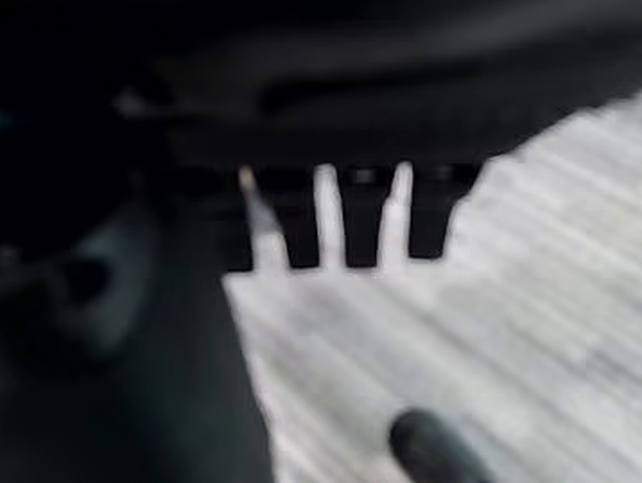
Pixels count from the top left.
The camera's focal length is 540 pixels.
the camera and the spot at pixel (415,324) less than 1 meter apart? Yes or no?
yes

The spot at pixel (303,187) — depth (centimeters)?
The spot at pixel (303,187) is at a depth of 9.8 centimeters.

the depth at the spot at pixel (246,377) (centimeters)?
Measured from the camera, the spot at pixel (246,377) is 10.5 centimeters away.

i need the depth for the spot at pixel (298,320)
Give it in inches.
The z-distance from the camera to the spot at pixel (298,320) is 25.7 inches.

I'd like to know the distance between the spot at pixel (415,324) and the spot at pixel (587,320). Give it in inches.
The vector from the spot at pixel (415,324) to the spot at pixel (587,320) has a length of 7.1 inches.

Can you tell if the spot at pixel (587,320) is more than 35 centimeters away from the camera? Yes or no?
yes

